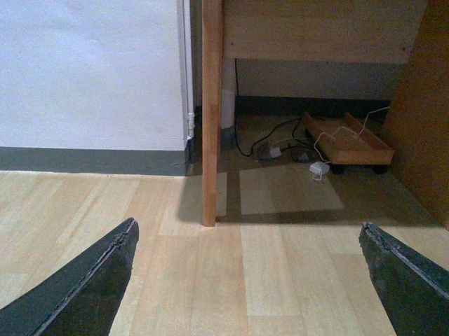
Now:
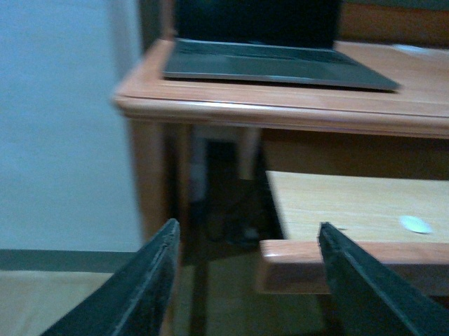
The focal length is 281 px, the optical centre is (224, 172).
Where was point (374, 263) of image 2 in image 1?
on the gripper
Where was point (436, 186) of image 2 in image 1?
out of view
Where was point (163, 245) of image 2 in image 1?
on the gripper
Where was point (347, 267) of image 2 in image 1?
on the gripper
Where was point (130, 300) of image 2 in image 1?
on the gripper
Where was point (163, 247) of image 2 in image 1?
on the gripper
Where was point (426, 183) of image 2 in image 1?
out of view
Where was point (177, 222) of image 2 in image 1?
on the gripper
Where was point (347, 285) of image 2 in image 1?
on the gripper
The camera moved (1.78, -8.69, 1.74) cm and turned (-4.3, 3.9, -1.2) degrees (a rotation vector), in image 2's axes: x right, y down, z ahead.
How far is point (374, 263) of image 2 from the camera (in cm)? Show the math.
Same point in image 1: it moves with the camera, so can't triangulate
Estimated depth ≈ 7.6 cm
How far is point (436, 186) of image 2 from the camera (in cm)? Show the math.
Same point in image 1: out of view, so can't triangulate
Estimated depth ≈ 32.9 cm
